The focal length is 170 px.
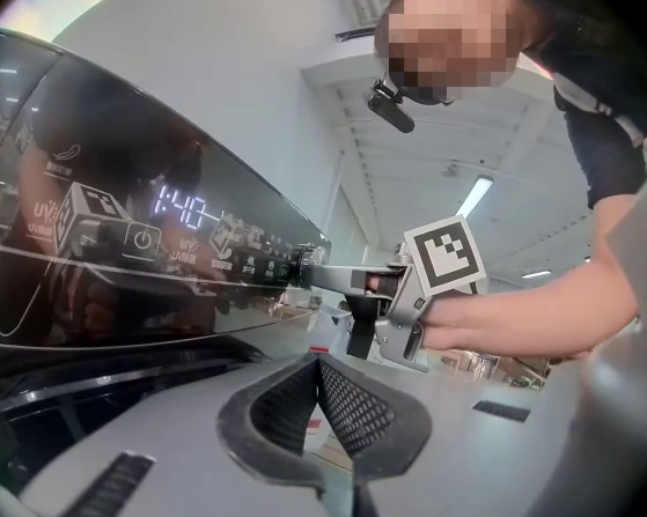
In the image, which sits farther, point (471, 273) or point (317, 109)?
point (317, 109)

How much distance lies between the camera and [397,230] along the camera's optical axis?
4789mm

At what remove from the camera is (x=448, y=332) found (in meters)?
0.144

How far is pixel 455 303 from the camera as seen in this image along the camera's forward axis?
13.7cm

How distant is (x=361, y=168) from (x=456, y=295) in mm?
2982

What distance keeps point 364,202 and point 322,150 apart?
6.628 ft

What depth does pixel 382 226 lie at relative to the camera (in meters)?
4.853

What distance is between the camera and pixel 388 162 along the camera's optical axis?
2371mm

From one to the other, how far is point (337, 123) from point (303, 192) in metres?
0.991

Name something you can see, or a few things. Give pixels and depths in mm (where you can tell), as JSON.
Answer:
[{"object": "dial", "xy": [310, 259], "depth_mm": 231}, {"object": "display", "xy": [181, 211]}]

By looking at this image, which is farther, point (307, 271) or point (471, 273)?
point (307, 271)

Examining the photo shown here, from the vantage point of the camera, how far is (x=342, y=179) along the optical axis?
102.27 inches

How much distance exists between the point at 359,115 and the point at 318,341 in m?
2.439

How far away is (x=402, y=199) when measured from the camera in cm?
322.1

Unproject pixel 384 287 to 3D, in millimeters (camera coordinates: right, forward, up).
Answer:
(68, 186, -32)

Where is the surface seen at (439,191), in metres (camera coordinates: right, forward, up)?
(1.935, 2.558, 1.132)

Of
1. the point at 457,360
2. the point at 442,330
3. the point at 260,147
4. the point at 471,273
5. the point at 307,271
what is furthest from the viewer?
the point at 457,360

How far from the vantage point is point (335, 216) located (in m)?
2.819
